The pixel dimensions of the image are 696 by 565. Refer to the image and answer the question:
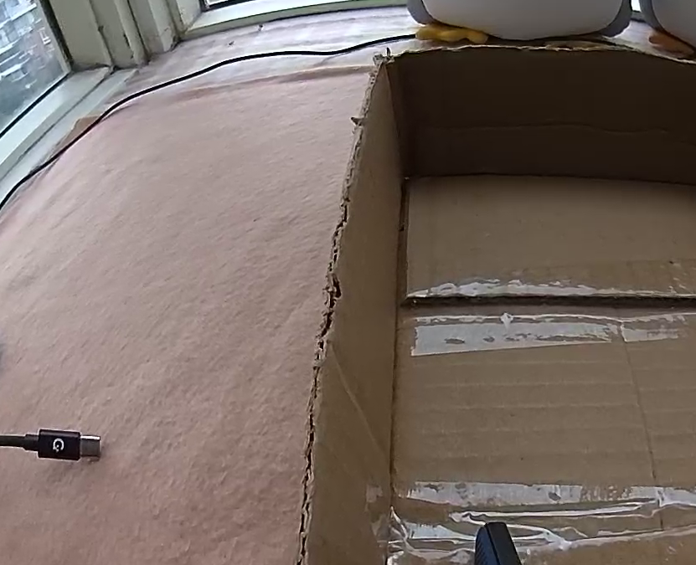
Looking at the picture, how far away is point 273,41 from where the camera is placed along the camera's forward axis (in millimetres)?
448

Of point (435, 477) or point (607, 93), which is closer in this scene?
point (435, 477)

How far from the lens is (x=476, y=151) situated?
8.67 inches

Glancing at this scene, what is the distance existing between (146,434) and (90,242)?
0.142 m

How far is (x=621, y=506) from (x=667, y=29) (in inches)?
16.71

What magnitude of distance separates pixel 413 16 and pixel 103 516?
1.370 ft

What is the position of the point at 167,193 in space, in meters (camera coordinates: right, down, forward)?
(-0.101, -0.053, 0.276)

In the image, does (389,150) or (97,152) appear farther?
(97,152)

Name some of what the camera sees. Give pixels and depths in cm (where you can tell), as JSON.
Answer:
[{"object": "open cardboard box", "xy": [342, 365], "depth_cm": 10.5}, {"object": "USB cable", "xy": [61, 444]}]

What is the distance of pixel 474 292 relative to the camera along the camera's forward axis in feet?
0.579

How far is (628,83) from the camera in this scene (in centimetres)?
18.7

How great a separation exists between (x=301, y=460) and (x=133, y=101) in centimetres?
38.7

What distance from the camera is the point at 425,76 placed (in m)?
0.202

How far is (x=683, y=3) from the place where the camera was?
0.320 meters

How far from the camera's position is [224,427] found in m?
0.162

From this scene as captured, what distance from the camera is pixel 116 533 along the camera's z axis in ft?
0.466

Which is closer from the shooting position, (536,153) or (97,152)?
(536,153)

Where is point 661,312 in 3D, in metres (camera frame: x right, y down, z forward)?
(0.110, 0.006, 0.159)
